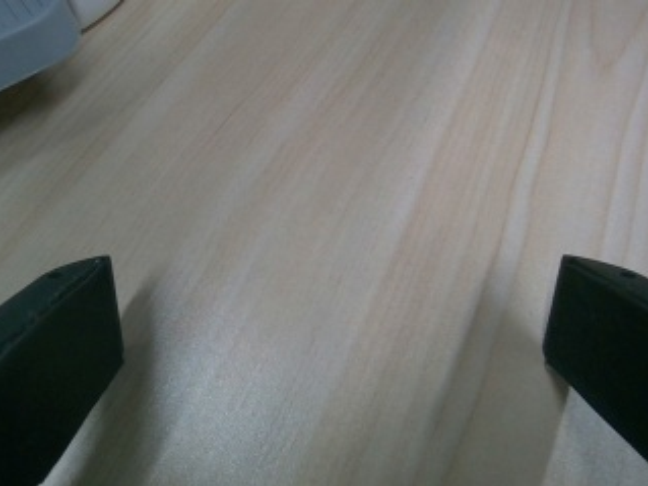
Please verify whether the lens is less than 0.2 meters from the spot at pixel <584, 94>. yes
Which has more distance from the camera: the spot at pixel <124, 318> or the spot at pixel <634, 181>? spot at pixel <634, 181>
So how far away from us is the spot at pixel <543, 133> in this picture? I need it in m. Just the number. 0.13
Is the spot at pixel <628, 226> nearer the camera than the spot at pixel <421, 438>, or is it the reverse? spot at pixel <421, 438>
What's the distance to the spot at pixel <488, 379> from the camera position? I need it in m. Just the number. 0.10
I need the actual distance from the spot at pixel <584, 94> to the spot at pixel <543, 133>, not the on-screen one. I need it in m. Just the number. 0.02
